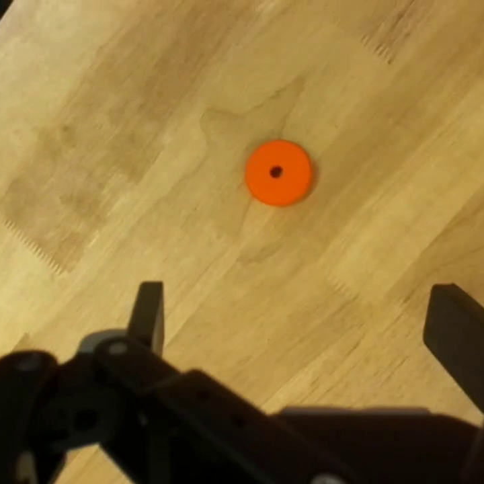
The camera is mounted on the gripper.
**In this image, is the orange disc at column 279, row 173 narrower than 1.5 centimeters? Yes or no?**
no

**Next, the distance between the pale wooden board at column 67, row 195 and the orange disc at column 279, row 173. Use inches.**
about 5.4 inches

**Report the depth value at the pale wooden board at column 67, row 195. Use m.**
about 0.320 meters

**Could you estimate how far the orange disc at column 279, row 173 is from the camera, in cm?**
about 28.6 centimeters

